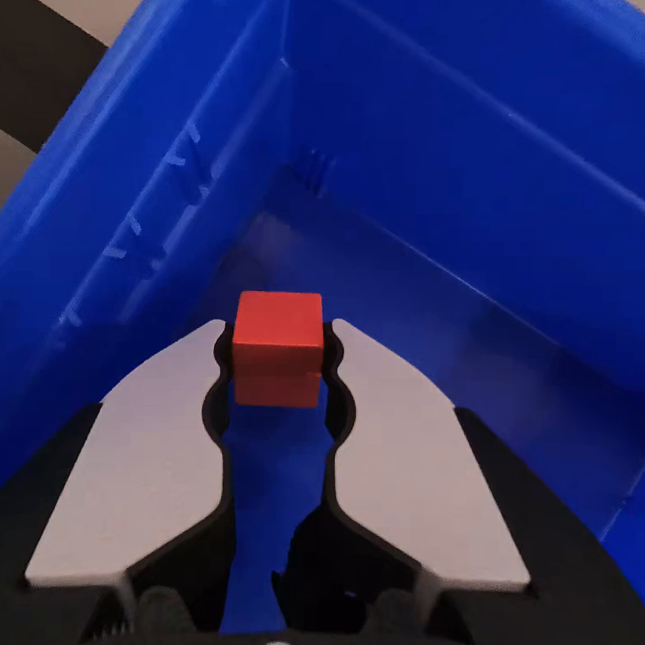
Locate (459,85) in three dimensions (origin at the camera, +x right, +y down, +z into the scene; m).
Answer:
(0.029, -0.051, 0.108)

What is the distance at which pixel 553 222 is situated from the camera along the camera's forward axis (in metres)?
0.130

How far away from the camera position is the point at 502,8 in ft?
0.295

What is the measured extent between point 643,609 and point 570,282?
0.347 feet

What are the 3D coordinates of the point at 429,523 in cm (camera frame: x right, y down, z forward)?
(1.6, 3.2, 7.0)

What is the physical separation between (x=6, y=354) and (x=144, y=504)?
0.129 feet

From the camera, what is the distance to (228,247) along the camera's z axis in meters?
0.168

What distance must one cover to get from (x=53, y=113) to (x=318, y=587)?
204 millimetres

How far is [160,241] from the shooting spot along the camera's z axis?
0.112 m

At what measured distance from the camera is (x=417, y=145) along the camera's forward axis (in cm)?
13.1

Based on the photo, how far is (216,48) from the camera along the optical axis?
0.092 meters

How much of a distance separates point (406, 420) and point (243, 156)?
0.284ft

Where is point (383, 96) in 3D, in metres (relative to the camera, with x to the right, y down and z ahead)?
(0.014, -0.056, 0.121)

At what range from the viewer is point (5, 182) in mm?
162

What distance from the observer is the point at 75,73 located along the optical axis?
0.555 ft

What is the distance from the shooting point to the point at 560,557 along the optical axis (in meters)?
0.067
